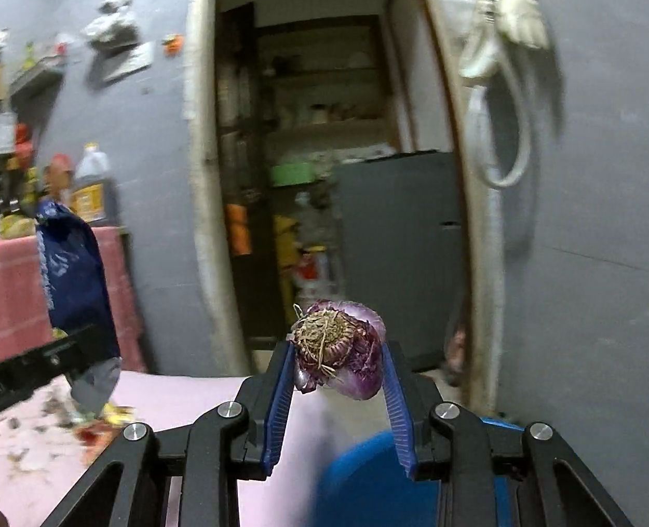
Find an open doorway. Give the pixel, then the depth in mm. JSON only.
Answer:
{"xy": [316, 171], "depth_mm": 1851}

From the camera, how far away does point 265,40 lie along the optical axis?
1818 millimetres

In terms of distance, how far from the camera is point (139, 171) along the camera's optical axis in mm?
725

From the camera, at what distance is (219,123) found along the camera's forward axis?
2.664 ft

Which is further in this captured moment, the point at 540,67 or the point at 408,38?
the point at 408,38

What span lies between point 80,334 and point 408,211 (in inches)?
42.72

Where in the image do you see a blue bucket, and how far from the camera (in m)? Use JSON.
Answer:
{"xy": [368, 508], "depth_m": 0.320}

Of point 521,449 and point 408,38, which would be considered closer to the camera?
point 521,449

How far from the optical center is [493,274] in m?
0.752

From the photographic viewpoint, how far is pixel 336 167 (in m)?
1.066

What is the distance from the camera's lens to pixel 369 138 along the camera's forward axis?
6.373ft

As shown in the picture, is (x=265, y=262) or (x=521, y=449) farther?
(x=265, y=262)

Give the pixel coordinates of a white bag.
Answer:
(519, 12)

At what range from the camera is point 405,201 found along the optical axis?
3.598 ft

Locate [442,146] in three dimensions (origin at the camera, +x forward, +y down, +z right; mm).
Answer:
(1342, -547, 545)

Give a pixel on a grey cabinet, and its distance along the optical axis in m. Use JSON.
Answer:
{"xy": [399, 254], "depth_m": 1.119}

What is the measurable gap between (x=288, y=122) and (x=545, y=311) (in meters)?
1.809

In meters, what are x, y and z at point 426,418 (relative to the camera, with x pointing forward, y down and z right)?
(0.076, 0.042, 0.027)

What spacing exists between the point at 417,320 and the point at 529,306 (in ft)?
1.572

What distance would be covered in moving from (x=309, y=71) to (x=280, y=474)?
216.6 cm

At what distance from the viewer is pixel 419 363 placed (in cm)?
119.4
